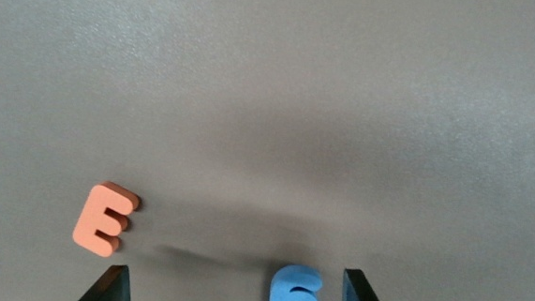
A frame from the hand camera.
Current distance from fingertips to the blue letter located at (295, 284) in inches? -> 1.1 inches
